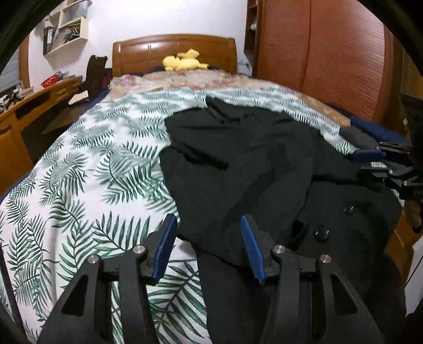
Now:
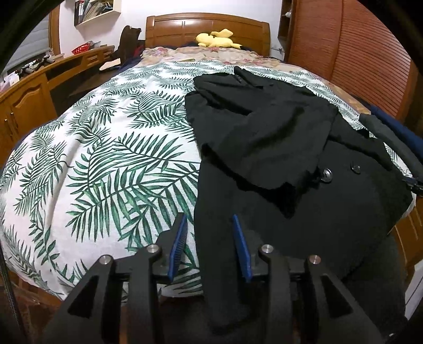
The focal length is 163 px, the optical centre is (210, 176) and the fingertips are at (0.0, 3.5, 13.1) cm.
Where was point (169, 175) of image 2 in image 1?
[168, 284]
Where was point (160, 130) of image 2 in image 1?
[139, 208]
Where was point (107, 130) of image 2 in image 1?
[82, 206]
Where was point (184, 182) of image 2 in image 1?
[186, 292]
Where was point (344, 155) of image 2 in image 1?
[333, 195]
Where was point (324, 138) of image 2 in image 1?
[309, 180]
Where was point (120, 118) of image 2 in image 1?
[92, 185]
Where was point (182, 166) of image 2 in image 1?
[179, 269]
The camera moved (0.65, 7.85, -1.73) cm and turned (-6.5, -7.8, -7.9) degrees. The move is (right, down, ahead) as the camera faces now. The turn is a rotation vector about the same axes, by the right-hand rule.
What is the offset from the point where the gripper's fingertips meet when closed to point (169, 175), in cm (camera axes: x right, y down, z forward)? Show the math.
In image 1: (168, 284)
Lens distortion: too large to triangulate
Estimated depth ≈ 15.1 cm
Right of the camera = (x - centre x) · depth / focal length = (169 - 210) · 15.1 / 163 = -3.8 cm
Down from the camera = (y - centre y) · depth / focal length = (175 - 176) · 15.1 / 163 = -0.1 cm
From the fingertips = (right, down, depth) - fingertips = (-3.8, -0.1, 15.1) - (0.0, 3.5, 13.1) = (-3.8, -3.6, 2.0) cm
Between the fingers? no
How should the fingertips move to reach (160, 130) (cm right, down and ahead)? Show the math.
In image 1: (139, 208)
Lens distortion: too large to triangulate
Estimated depth ≈ 23.4 cm
Right of the camera ≈ -7.7 cm
Down from the camera ≈ -7.0 cm
From the fingertips = (right, down, depth) - fingertips = (-7.7, -7.0, 23.4) - (0.0, 3.5, 13.1) = (-7.7, -10.5, 10.3) cm
Between the fingers? no
